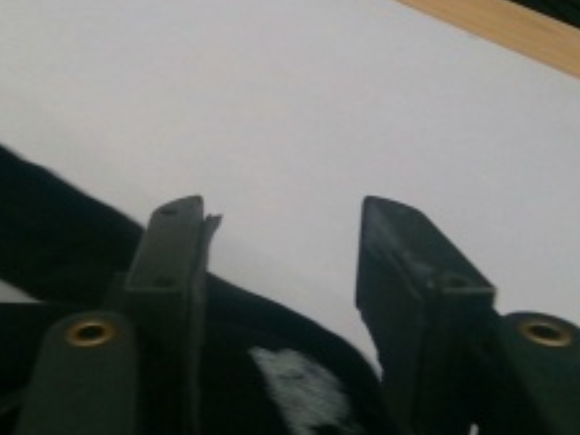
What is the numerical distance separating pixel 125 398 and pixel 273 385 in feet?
0.275

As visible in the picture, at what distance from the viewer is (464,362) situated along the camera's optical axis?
0.258 feet

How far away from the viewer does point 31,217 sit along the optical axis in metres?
0.167

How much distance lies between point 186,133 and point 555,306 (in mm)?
150

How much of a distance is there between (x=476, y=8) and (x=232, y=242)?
0.272 metres

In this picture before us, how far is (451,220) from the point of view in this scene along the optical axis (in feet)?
0.720

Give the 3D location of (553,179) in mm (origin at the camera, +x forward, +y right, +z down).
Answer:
(247, 111, -17)

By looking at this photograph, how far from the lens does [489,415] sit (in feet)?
0.235

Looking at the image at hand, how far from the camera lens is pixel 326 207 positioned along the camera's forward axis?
211mm

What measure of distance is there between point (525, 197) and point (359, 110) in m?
0.077

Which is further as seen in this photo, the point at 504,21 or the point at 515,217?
the point at 504,21

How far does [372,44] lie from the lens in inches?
11.27

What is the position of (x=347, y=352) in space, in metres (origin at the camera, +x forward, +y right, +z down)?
(0.160, 0.016, 0.038)

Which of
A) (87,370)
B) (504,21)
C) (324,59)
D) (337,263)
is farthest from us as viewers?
(504,21)

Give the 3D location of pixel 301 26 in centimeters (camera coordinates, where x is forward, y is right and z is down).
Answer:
(28.4, 0.5, -9.8)

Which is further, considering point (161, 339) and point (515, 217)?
point (515, 217)

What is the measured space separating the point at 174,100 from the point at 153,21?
0.059m

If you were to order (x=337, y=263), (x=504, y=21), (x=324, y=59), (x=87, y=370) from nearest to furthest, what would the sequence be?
(x=87, y=370) < (x=337, y=263) < (x=324, y=59) < (x=504, y=21)

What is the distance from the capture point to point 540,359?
0.068 metres

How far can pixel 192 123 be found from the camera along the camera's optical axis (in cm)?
22.4

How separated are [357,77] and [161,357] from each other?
0.710 ft

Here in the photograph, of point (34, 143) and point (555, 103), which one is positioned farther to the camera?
point (555, 103)

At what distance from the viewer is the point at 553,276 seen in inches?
8.37
